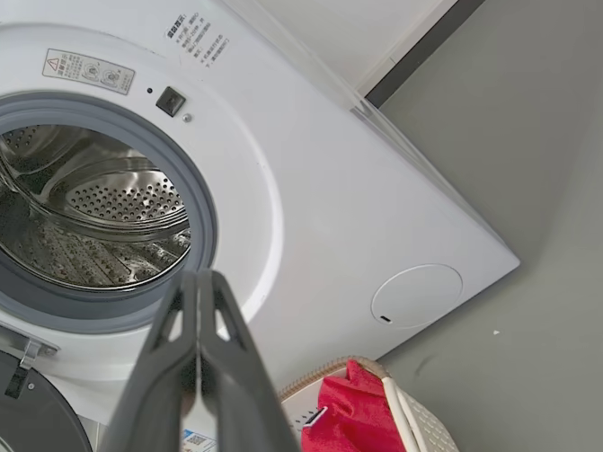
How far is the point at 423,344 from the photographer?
676 mm

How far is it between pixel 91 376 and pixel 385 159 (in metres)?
0.506

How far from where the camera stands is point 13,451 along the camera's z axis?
1.575 feet

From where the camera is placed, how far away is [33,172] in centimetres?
81.6

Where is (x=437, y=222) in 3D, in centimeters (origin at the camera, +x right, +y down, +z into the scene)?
(14.7, -0.3, 54.8)

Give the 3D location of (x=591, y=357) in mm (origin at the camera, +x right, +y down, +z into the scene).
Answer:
(301, 140, 533)

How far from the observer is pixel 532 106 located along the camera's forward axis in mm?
782

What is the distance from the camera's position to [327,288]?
1.877 feet

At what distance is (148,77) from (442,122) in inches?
25.64

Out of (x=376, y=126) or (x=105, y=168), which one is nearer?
(x=376, y=126)

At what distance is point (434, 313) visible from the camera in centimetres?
63.8

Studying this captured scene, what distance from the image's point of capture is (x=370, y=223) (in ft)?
1.732

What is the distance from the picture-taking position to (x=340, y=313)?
60.4cm

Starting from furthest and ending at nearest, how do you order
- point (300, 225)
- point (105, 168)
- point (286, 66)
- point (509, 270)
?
point (105, 168)
point (509, 270)
point (300, 225)
point (286, 66)

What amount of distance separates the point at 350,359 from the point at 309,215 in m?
0.177

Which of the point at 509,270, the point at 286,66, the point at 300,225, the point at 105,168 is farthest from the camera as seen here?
the point at 105,168

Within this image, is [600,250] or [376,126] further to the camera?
[600,250]

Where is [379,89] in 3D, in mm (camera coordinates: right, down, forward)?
(165, -303, 1083)

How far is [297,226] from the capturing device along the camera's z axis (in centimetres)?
51.0

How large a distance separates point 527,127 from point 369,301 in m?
0.383

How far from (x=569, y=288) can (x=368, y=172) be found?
290 millimetres

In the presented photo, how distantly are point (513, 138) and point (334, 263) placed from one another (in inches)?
15.56

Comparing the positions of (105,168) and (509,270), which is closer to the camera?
(509,270)
